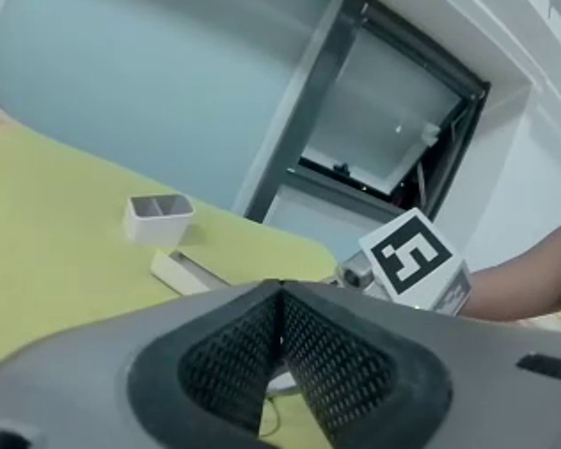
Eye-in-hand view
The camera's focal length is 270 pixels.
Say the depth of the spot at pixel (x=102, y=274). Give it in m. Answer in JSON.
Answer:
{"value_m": 0.39}
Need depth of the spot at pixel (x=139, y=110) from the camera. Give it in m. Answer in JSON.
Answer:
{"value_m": 1.00}
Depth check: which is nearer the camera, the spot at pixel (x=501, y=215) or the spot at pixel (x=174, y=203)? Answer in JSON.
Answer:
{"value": "spot at pixel (x=174, y=203)"}
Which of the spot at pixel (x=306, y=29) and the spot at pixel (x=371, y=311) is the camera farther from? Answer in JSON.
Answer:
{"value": "spot at pixel (x=306, y=29)"}
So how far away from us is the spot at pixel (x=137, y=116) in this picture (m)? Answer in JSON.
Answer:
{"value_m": 1.01}
